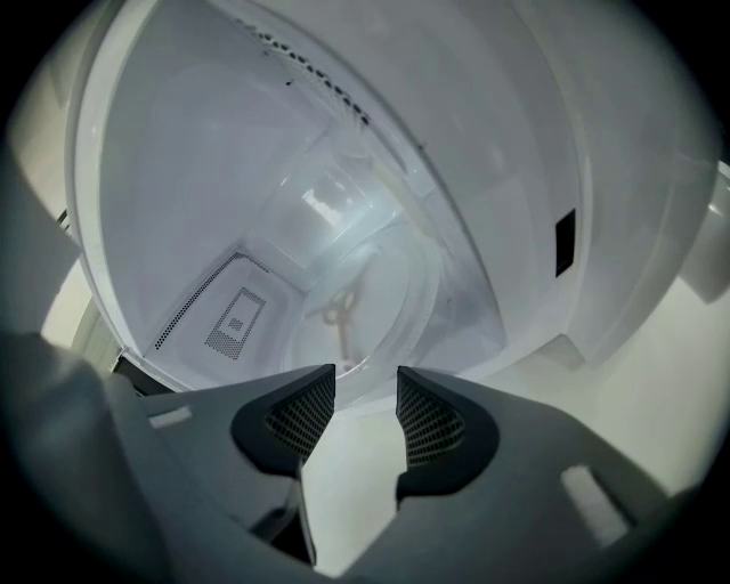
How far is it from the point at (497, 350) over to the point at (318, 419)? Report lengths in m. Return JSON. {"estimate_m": 0.100}
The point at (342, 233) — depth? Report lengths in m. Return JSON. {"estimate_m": 0.311}
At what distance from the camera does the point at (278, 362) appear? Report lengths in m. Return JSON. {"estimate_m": 0.250}
